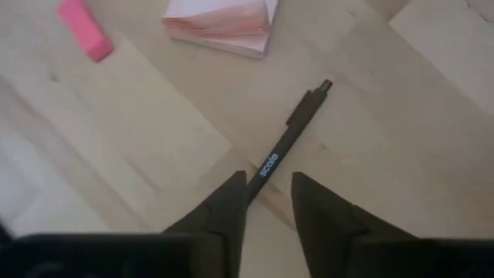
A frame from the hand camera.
How far is the black pen laterally from where the fingertips are (centimeters)? -> right by 2.0 centimeters
Tell me the sideways distance I'd have to cover to line up with the pink eraser. Give it in centimeters. -> left by 13.4 centimeters
Is the pink eraser still farther away than 9 centimeters along the line the tool tip is pointing? Return a boolean. -> true
